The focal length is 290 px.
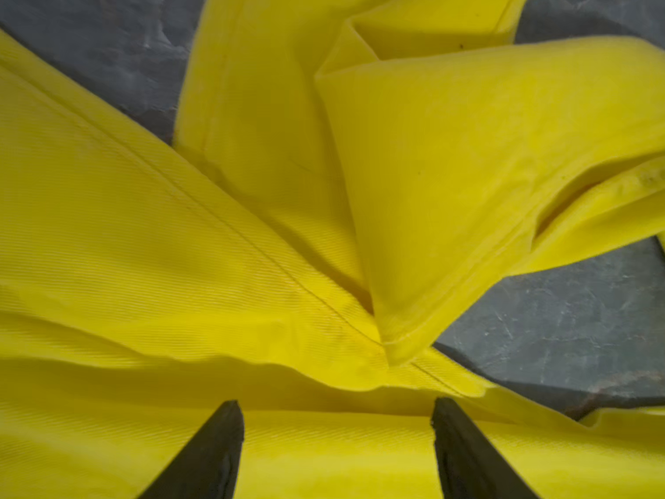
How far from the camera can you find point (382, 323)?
0.134 meters

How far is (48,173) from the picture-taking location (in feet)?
0.391

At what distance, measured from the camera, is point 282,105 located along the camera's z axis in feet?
0.428

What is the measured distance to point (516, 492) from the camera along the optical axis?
6.1cm

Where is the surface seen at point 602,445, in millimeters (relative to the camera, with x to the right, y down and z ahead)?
(169, 115, 185)

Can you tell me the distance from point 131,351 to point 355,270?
0.115 metres

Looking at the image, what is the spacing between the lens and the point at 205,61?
0.123 meters

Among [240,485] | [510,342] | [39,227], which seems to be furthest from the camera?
[510,342]

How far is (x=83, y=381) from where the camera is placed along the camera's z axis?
13.9 centimetres

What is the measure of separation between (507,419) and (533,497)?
0.154 metres

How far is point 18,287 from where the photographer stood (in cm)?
12.5

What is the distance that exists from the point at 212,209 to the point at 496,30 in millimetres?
150

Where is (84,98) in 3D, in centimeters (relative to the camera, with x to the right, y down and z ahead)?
(-9.9, -5.6, 11.7)

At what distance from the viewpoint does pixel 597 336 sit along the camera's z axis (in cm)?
19.3

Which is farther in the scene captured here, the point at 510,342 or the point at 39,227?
the point at 510,342

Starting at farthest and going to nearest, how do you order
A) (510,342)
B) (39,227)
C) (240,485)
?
(510,342) → (240,485) → (39,227)

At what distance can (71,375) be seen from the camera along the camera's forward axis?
0.451ft

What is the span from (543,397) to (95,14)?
30.2 cm

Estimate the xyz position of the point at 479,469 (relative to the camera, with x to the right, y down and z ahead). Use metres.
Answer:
(0.034, 0.047, 0.067)

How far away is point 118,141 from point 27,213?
1.80 inches

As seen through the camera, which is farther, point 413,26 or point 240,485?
point 240,485

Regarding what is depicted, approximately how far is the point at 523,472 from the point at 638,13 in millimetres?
244

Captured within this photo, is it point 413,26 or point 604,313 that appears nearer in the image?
point 413,26
